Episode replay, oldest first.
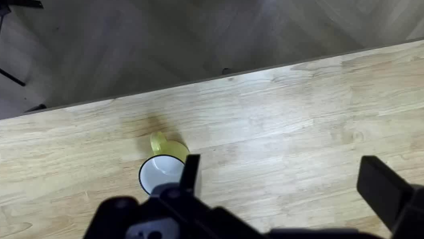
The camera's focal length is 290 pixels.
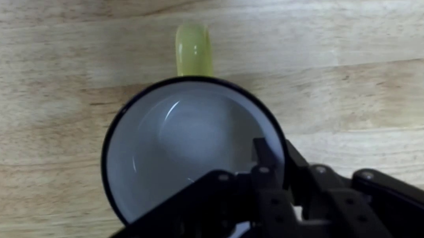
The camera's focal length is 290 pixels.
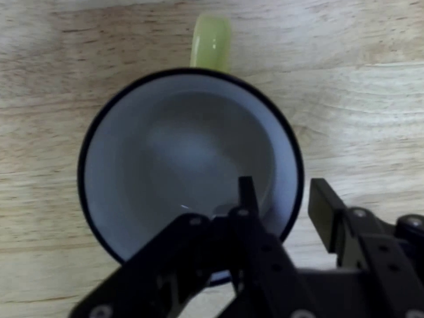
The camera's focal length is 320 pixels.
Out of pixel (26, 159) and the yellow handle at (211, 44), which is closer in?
the yellow handle at (211, 44)
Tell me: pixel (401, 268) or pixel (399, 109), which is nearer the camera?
pixel (401, 268)
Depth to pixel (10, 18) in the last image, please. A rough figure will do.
approximately 22 cm
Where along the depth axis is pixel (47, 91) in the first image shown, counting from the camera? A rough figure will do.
approximately 130 cm
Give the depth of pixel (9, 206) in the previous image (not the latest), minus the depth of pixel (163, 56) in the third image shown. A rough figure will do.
3 cm
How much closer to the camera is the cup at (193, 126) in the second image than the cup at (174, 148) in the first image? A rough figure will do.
38 cm
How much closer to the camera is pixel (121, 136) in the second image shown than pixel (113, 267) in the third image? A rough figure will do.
9 cm
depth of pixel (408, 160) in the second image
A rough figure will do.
approximately 23 cm
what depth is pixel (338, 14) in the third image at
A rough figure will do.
approximately 20 cm
